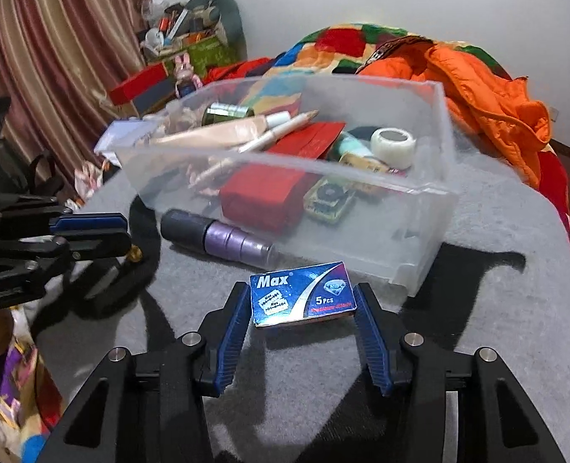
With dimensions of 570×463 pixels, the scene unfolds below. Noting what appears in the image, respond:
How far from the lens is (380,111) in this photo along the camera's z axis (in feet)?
0.692

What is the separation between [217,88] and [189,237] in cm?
20.7

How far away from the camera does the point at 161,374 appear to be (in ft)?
0.202

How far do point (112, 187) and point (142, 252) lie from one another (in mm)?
165

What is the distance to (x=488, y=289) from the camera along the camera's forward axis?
115 mm

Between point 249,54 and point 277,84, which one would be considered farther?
point 249,54

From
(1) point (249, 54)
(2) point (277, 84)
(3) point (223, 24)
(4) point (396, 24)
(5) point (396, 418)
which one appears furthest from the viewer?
(1) point (249, 54)

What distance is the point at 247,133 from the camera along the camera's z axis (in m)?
0.241

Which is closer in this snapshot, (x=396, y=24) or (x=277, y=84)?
(x=277, y=84)

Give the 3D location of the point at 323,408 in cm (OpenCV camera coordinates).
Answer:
(1.7, 8.4, 10.1)

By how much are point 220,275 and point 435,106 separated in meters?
0.198

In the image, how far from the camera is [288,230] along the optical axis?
14.6 centimetres

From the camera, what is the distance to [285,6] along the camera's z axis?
1214 millimetres

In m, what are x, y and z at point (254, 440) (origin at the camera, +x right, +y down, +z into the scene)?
(-0.016, 0.099, 0.093)

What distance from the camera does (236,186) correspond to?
0.450 feet

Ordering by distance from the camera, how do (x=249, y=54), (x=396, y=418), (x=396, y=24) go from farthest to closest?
(x=249, y=54) > (x=396, y=24) > (x=396, y=418)

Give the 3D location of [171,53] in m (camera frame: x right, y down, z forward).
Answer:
(-0.785, -1.179, 1.312)

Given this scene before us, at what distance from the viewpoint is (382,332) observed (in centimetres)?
8.1

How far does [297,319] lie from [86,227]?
0.491ft

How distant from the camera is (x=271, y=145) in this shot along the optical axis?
233 millimetres

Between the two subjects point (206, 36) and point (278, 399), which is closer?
point (278, 399)

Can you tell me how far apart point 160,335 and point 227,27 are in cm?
189.2

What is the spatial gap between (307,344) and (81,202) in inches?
38.13
